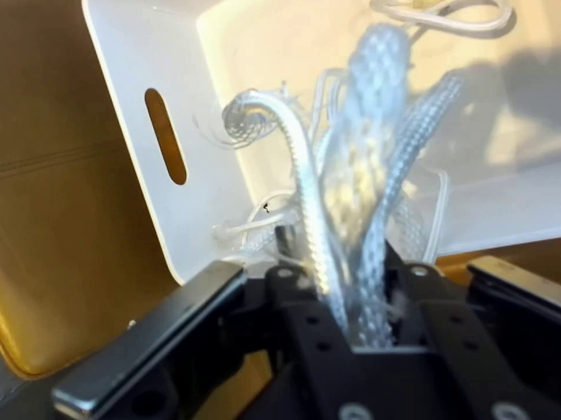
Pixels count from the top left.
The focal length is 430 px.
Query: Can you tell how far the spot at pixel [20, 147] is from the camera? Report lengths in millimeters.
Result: 383
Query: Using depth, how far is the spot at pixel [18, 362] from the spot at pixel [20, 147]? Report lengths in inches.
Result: 7.5
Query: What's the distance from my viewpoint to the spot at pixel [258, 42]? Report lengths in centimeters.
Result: 46.1
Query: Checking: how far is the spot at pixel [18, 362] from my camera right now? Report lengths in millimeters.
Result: 335
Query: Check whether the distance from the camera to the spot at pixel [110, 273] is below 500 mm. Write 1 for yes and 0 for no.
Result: 1
